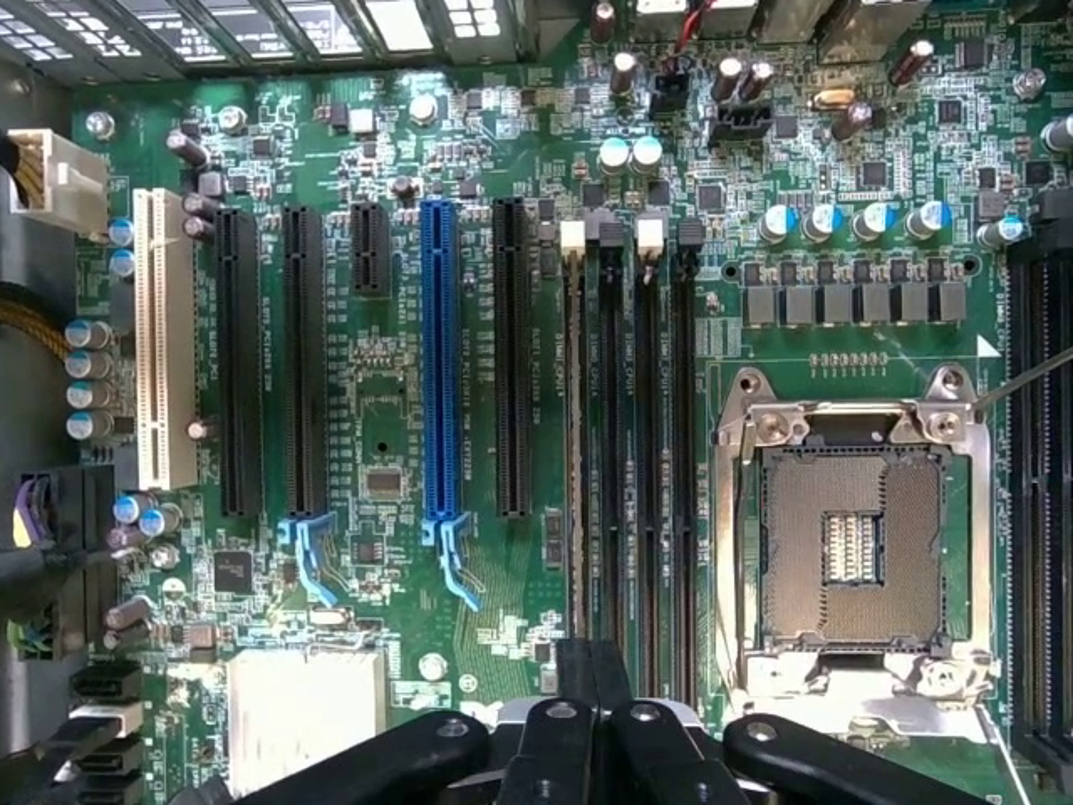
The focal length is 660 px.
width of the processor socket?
The processor socket: about 7.8 cm.
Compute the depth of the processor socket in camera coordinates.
I'd say 18.7 cm.
